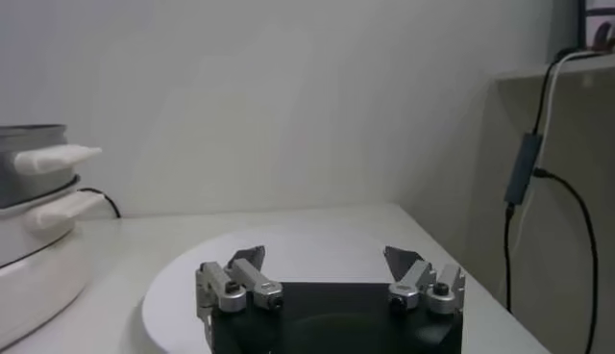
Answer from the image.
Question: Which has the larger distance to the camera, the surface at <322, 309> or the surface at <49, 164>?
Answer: The surface at <49, 164>

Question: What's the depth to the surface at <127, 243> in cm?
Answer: 56.9 centimetres

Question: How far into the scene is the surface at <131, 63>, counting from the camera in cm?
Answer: 62.3 centimetres

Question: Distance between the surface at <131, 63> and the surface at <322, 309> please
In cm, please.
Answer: 66.8 centimetres

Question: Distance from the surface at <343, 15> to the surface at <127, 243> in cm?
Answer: 59.7 centimetres

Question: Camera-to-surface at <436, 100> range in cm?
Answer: 67.9 centimetres

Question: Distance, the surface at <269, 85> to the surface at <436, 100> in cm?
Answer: 36.0 centimetres

